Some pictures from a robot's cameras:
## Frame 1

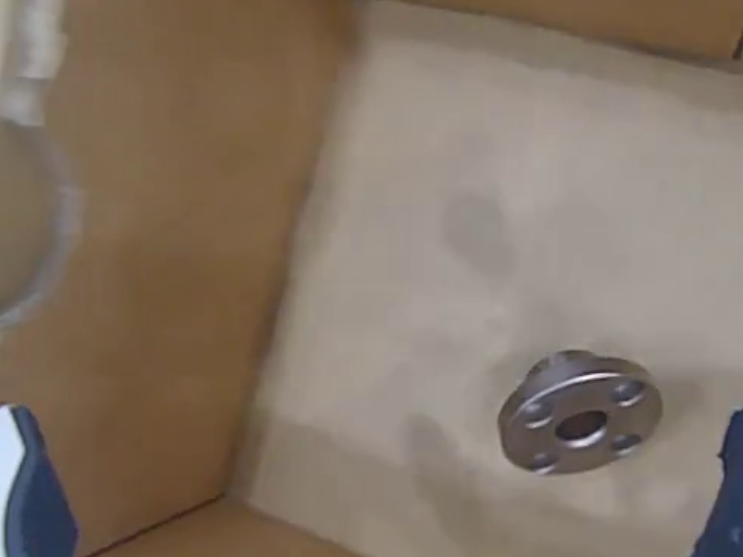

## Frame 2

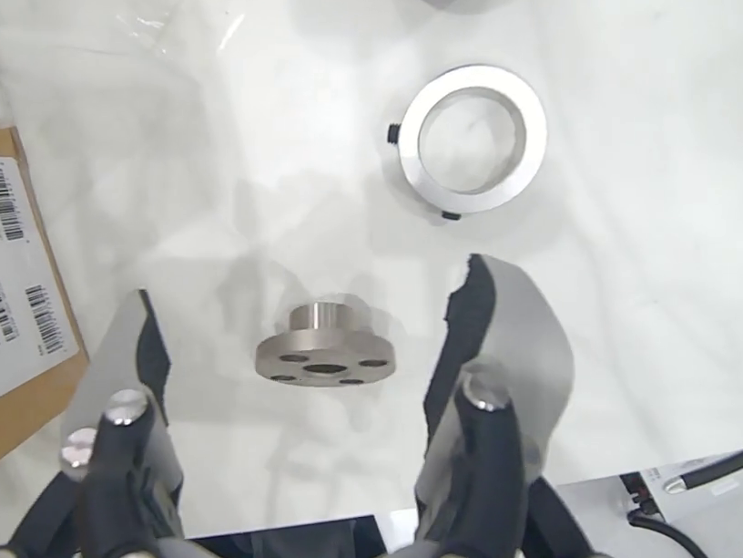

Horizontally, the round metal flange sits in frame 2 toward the right.
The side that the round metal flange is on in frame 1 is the right.
